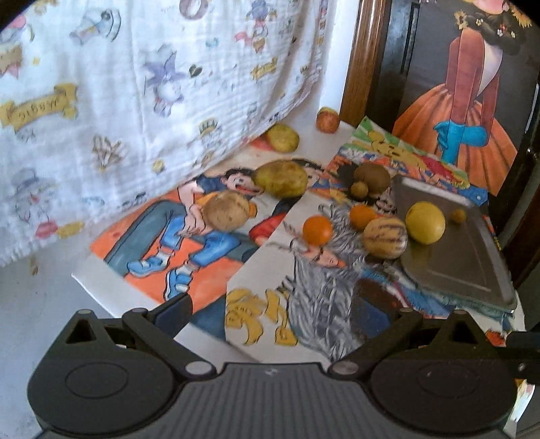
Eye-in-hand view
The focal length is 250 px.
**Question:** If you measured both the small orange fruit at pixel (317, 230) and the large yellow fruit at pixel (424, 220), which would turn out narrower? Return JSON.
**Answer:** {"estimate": "small orange fruit"}

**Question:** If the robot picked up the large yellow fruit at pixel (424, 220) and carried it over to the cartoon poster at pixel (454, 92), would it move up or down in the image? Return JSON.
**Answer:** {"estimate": "up"}

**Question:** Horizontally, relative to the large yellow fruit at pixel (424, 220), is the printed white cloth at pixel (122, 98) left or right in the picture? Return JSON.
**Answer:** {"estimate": "left"}

